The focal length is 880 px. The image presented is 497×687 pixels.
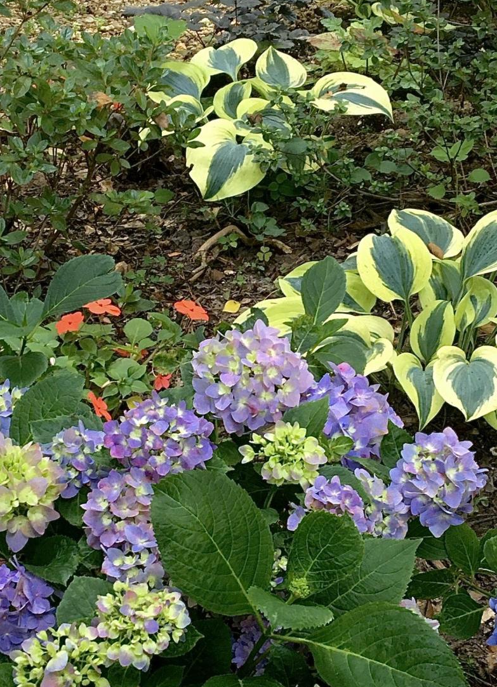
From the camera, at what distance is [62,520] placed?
4.11 feet

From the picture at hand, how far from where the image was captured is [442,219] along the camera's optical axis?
248cm

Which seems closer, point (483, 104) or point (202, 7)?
point (483, 104)

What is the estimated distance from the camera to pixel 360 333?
2.18 metres

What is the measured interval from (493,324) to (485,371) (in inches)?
18.2

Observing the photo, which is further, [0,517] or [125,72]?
[125,72]

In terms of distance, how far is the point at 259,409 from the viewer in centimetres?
121

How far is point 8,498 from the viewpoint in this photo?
3.54 ft

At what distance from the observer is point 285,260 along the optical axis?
279 cm

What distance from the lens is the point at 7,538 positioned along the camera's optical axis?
3.61 ft

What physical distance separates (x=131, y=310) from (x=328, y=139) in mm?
815

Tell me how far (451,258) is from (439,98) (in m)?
0.56

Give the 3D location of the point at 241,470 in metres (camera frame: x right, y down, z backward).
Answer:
(-0.01, 0.19, -1.29)

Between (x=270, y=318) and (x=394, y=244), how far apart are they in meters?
0.37

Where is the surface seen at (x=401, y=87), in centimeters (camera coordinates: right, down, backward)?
(51, -86, -298)

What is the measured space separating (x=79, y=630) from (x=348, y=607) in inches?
14.0

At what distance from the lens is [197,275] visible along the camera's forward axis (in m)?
2.71

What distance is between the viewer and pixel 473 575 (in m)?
1.31

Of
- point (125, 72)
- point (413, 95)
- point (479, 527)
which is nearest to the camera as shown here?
point (479, 527)

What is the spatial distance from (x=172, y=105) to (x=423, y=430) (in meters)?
1.31

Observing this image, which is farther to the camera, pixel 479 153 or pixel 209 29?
pixel 209 29

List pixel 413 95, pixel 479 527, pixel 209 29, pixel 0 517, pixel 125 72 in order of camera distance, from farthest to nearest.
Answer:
pixel 209 29
pixel 413 95
pixel 125 72
pixel 479 527
pixel 0 517

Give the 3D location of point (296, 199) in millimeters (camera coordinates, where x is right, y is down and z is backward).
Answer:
(155, -466, -2849)
